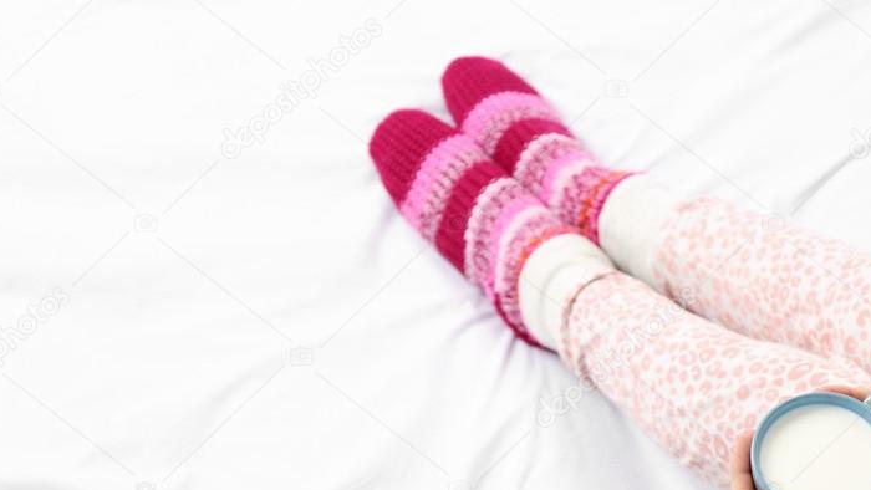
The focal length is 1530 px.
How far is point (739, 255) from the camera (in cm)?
119.1
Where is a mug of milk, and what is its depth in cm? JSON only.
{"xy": [823, 460], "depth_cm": 94.9}
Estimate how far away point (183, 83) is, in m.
1.39
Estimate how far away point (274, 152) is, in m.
1.36
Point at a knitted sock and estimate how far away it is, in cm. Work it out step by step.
Location: (465, 207)
Endpoints: (387, 117), (558, 328)
Size in pixels = √((558 - 387)² + (328 - 117)²) = 272 px
True size ≈ 23.8 cm
Distance from the camera = focal length × true size / size in pixels = 1530 × 23.8 / 272 = 133.9 cm
